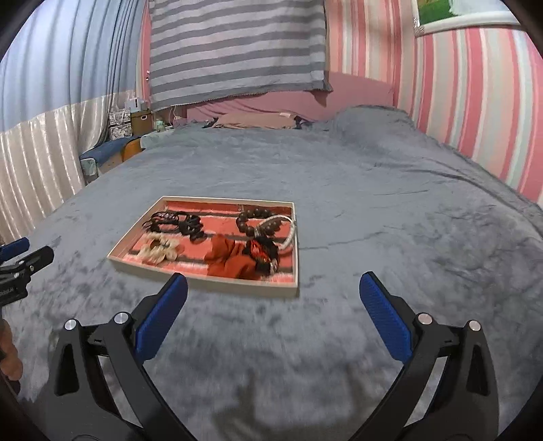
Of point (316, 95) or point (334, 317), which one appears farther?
point (316, 95)

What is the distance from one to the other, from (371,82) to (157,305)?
2206 millimetres

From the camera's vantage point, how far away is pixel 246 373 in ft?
0.637

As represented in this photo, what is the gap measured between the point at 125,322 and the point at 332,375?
0.236m

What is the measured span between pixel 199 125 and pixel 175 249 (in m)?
1.513

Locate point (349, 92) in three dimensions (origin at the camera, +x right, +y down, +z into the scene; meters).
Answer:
(0.715, -1.129, 1.590)

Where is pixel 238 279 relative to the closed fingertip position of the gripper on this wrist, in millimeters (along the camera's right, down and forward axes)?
(-47, 51, 152)

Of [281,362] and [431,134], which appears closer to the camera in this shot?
[281,362]

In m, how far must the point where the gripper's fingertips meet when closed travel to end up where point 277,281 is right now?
0.202

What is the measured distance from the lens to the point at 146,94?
1.752 m

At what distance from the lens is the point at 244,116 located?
5.335ft

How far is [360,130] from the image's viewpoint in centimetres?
112.1

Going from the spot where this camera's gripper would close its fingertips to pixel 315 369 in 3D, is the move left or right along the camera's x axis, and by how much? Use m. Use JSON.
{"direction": "right", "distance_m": 0.052}

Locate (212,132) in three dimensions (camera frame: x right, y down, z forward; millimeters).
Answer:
(-395, -561, 1302)

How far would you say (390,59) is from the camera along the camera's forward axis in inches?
55.73

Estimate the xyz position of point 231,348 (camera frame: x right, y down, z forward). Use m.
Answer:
(-0.049, 0.164, 0.220)

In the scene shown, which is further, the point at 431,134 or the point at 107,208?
the point at 431,134

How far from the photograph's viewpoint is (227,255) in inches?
12.31

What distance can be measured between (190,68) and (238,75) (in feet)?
1.573

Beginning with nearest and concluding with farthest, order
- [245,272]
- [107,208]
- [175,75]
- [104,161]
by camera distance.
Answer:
[245,272], [107,208], [104,161], [175,75]

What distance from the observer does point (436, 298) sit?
251mm

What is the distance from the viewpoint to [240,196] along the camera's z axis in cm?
56.1

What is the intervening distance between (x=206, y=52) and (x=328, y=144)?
1.453 m

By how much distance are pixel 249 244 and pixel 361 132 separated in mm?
1070

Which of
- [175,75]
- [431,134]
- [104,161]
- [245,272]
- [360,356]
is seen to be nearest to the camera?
[360,356]

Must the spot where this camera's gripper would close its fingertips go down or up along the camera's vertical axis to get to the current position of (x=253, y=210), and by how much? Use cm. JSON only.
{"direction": "up", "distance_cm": 5.0}

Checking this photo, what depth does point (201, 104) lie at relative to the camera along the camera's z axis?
172.3 centimetres
